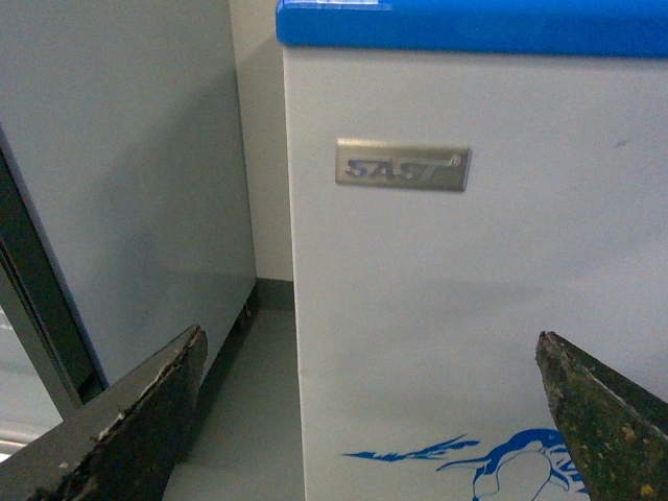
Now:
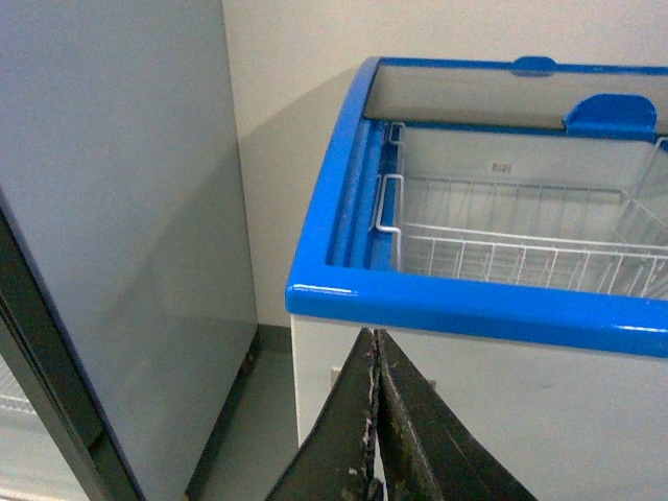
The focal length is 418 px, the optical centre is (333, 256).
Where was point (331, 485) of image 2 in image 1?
on the gripper
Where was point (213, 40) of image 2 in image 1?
[220, 42]
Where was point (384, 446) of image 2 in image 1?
on the gripper
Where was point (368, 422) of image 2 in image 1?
on the gripper
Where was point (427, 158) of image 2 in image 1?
hidden
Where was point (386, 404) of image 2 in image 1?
on the gripper
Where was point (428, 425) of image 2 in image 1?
on the gripper
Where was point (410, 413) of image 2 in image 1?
on the gripper
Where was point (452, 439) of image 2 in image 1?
on the gripper
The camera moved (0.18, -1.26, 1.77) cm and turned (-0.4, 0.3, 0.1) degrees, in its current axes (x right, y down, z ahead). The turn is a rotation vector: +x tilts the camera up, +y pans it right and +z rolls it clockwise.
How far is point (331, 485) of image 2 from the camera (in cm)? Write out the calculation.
In image 1: it moves with the camera, so can't triangulate
Estimated depth ≈ 5.7 cm
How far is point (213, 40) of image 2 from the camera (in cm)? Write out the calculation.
In image 1: (220, 42)
Lens distortion: small
Without the rotation = (220, 42) rotated by (0.4, -0.3, -0.1) degrees = (217, 38)
Disparity in x = 217 - 213 = 4 px, too small to triangulate
Estimated depth ≈ 71.5 cm
